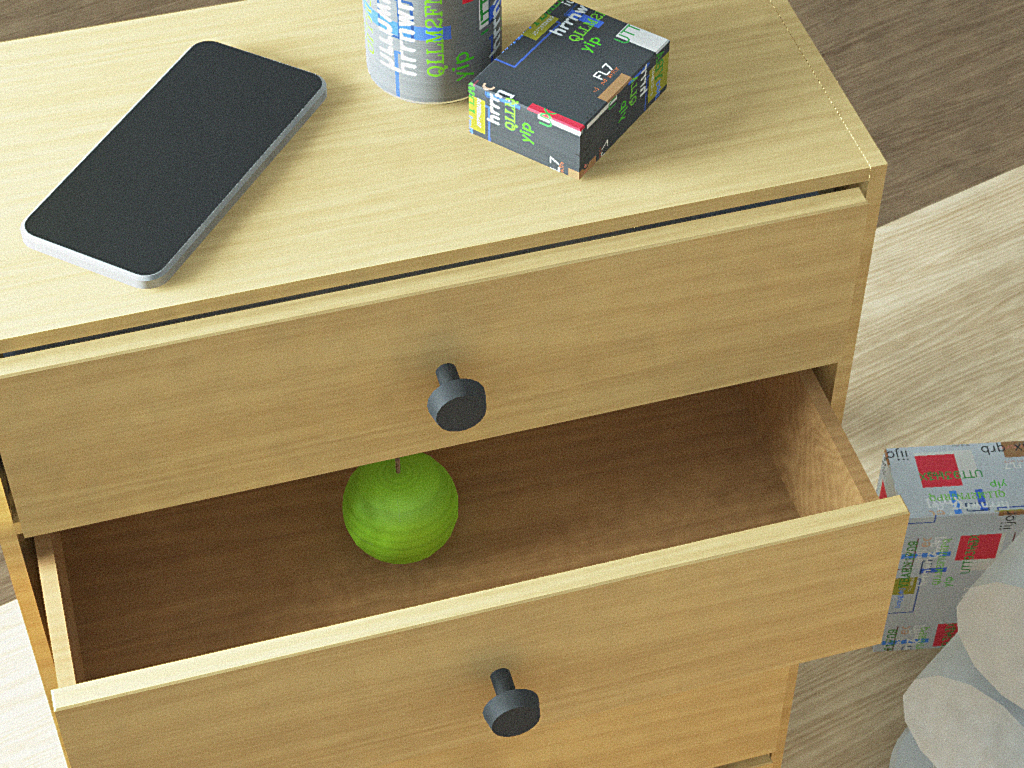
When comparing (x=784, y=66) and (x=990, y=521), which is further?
(x=990, y=521)

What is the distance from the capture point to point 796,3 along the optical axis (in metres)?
3.425

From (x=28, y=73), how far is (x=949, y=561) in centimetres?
74.8

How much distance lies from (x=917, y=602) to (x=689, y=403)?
37.8 centimetres

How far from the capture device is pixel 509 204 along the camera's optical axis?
37.10 inches

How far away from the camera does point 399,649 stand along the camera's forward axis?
953 mm

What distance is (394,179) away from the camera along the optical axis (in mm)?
954

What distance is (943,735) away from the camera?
4.284 feet

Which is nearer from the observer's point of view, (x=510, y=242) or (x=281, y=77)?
(x=510, y=242)

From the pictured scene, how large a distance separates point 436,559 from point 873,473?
622 mm

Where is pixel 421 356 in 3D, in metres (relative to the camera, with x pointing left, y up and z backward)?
(0.042, 0.013, -0.949)

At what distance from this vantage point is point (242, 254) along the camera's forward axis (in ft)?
3.020

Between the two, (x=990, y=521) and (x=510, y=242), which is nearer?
(x=510, y=242)

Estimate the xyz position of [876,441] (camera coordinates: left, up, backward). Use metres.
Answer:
(-0.293, -0.046, -1.656)

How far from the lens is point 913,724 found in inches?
52.04

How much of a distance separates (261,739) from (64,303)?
0.755ft

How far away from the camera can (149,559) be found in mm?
1106
